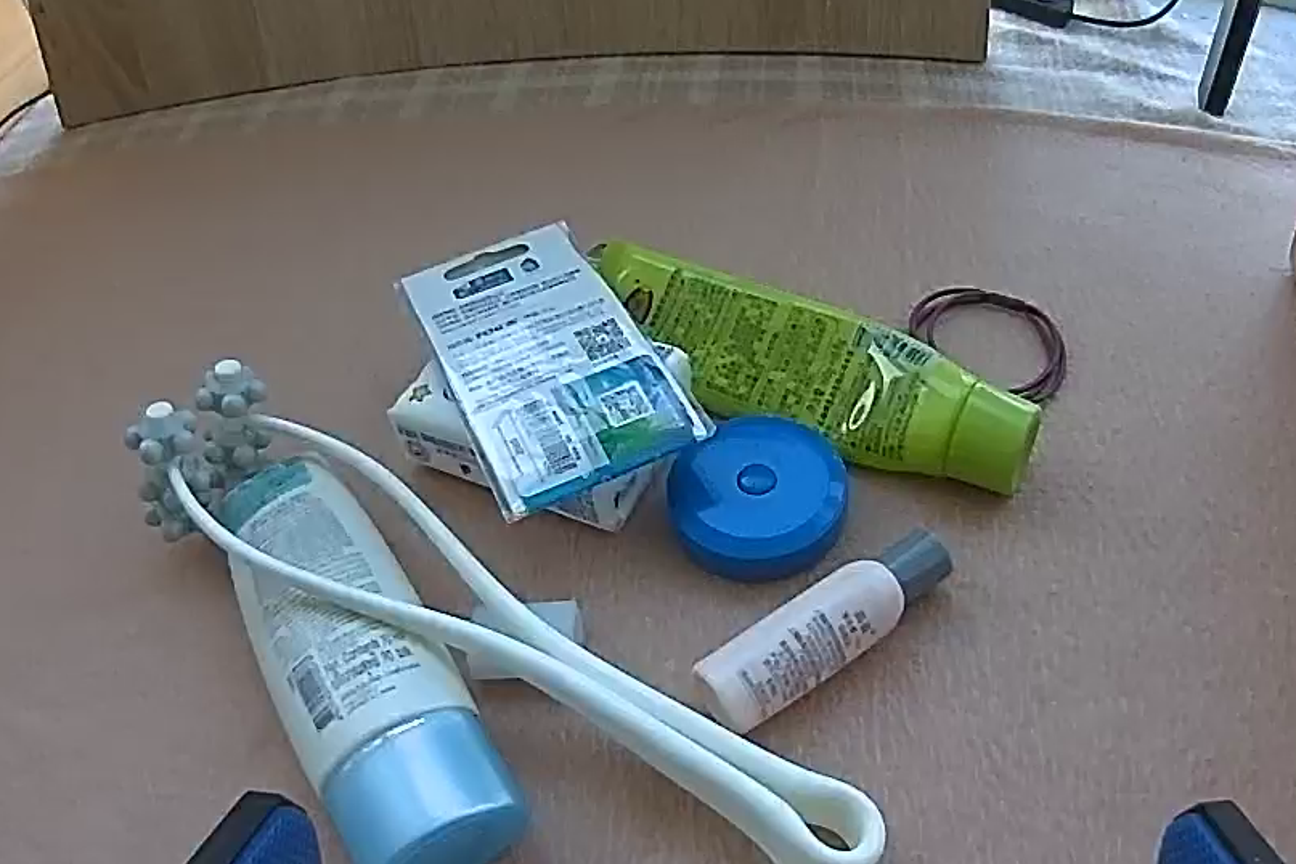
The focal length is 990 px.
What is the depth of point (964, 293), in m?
0.33
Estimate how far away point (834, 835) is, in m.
0.22
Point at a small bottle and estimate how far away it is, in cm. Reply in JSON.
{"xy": [811, 633], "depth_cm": 23.5}
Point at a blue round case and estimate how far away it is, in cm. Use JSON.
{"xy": [758, 500], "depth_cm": 26.5}
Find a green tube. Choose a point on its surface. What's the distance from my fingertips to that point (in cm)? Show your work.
Where the fingertips would meet: pixel (743, 789), depth: about 12.9 cm
Green tube: pixel (827, 368), depth: about 28.9 cm
Ahead = object depth - fingertip depth = 28.9 - 12.9 = 16.0 cm
Right of the fingertips: about 2.6 cm
Down from the fingertips: about -8.0 cm
Distance = sqrt(ahead^2 + right^2 + down^2) = sqrt(16.0^2 + 2.6^2 + (-8.0)^2) = 18.1 cm
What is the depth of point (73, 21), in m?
0.44
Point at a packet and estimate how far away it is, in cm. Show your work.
Location: (554, 384)
Edges: (455, 405), (635, 323)
Size in pixels = sqrt((635 - 455)^2 + (405 - 323)^2) = 198 px
Physical size: about 5.6 cm
Distance from the camera = focal length * physical size / size in pixels = 990 * 5.6 / 198 = 28.0 cm
